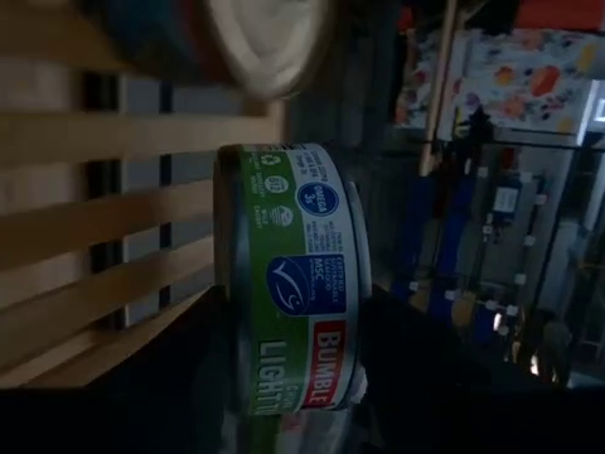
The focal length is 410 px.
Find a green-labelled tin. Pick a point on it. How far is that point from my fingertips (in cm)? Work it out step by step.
Where the fingertips would meet: at (292, 299), depth ≈ 10.9 cm
Green-labelled tin: at (293, 256), depth ≈ 9.2 cm
Ahead = object depth - fingertip depth = 9.2 - 10.9 = -1.7 cm
Right of the fingertips ≈ -0.1 cm
Down from the fingertips ≈ -1.3 cm
Total distance = √(ahead² + right² + down²) = √((-1.7)² + (-0.1)² + (-1.3)²) = 2.1 cm
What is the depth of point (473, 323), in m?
4.412
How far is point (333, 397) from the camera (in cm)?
9.9
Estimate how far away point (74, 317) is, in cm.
13.8
